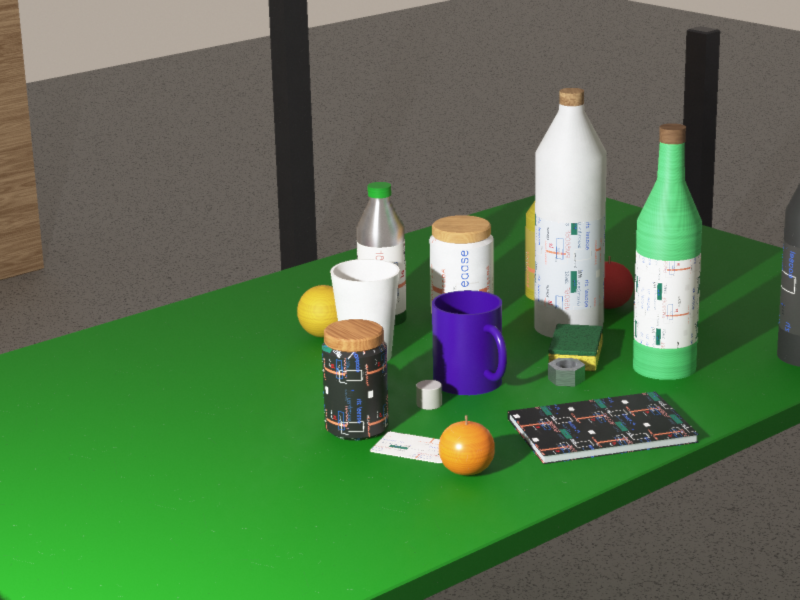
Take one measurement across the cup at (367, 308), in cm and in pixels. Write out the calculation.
Real span ≈ 7.3 cm
Endpoints: (336, 305), (395, 311)
Span in pixels = √((395 − 336)² + (311 − 305)²) = 59 px
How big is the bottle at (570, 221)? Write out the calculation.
Real span ≈ 29.6 cm
Endpoints: (570, 88), (570, 323)
Span in pixels = 323 − 88 = 235 px
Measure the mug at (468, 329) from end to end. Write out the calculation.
Real span ≈ 13.0 cm
Endpoints: (468, 290), (470, 394)
Span in pixels = √((470 − 468)² + (394 − 290)²) = 104 px
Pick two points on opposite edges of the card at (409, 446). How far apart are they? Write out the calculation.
Real span ≈ 6.9 cm
Endpoints: (379, 441), (438, 451)
Span in pixels = √((438 − 379)² + (451 − 441)²) = 60 px
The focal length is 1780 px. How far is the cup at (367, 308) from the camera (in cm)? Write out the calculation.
Depth = focal length × real span ÷ span in pixels = 1780 × 7.3 ÷ 59 = 220.2 cm
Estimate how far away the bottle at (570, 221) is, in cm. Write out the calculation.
Depth = focal length × real span ÷ span in pixels = 1780 × 29.6 ÷ 235 = 224.2 cm
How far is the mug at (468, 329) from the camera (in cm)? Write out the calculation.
Depth = focal length × real span ÷ span in pixels = 1780 × 13.0 ÷ 104 = 222.5 cm
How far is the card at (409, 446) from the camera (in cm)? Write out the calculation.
Depth = focal length × real span ÷ span in pixels = 1780 × 6.9 ÷ 60 = 204.7 cm
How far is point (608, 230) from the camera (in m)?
2.656
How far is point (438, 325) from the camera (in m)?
2.086
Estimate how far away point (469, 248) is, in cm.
226.8
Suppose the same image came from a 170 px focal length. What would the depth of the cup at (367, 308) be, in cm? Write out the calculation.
Depth = focal length × real span ÷ span in pixels = 170 × 7.3 ÷ 59 = 21.0 cm
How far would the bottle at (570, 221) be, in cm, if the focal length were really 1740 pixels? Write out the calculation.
Depth = focal length × real span ÷ span in pixels = 1740 × 29.6 ÷ 235 = 219.2 cm
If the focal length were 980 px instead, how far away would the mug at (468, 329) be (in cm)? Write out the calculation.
Depth = focal length × real span ÷ span in pixels = 980 × 13.0 ÷ 104 = 122.5 cm
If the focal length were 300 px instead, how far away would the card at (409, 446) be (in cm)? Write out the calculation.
Depth = focal length × real span ÷ span in pixels = 300 × 6.9 ÷ 60 = 34.5 cm
